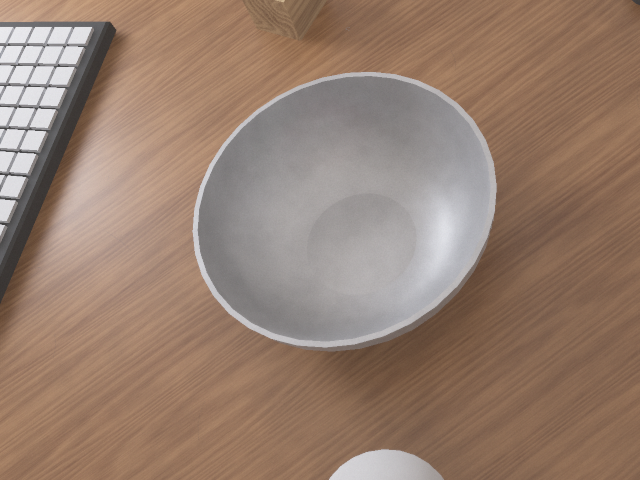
- farther from viewpoint the spot at pixel (x=628, y=342) vs the spot at pixel (x=69, y=354): the spot at pixel (x=69, y=354)
- measured depth of the spot at pixel (x=427, y=388): 42.8 centimeters
- dist the bowl seen at (x=345, y=211) to the spot at pixel (x=297, y=74): 12.1 centimeters
- depth at the bowl seen at (x=345, y=211): 48.7 centimeters
- depth at the spot at pixel (x=103, y=414): 47.6 centimeters
- camera range to the spot at pixel (x=335, y=450): 42.6 centimeters
- Euclidean distance the spot at pixel (x=78, y=322) to the spot at pixel (x=628, y=342): 32.8 centimeters
- the spot at pixel (x=427, y=388) to the spot at pixel (x=103, y=414) straight line: 19.4 centimeters
